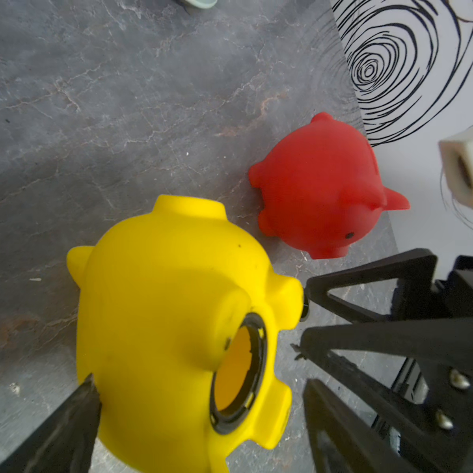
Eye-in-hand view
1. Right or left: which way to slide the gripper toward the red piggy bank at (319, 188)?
Right, judging by the image.
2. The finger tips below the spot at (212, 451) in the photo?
No.
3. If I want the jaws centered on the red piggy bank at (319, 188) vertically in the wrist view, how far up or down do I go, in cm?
2.5 cm up in the wrist view.
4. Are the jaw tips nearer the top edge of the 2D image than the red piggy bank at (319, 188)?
No.
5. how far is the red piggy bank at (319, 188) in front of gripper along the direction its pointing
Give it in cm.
14.8 cm ahead.
